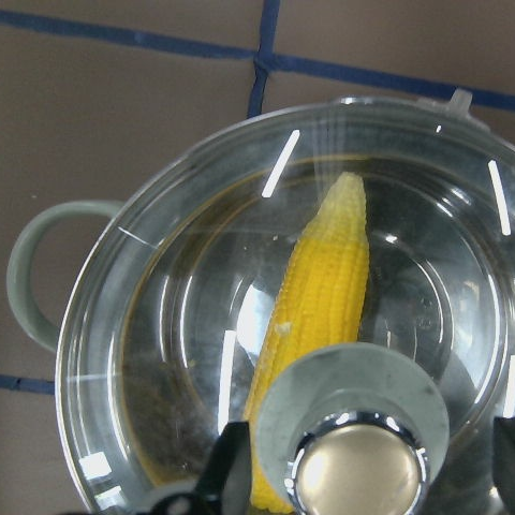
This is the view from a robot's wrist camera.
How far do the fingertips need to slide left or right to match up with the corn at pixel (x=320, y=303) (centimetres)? 2 cm left
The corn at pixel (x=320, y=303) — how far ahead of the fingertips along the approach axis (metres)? 0.09 m
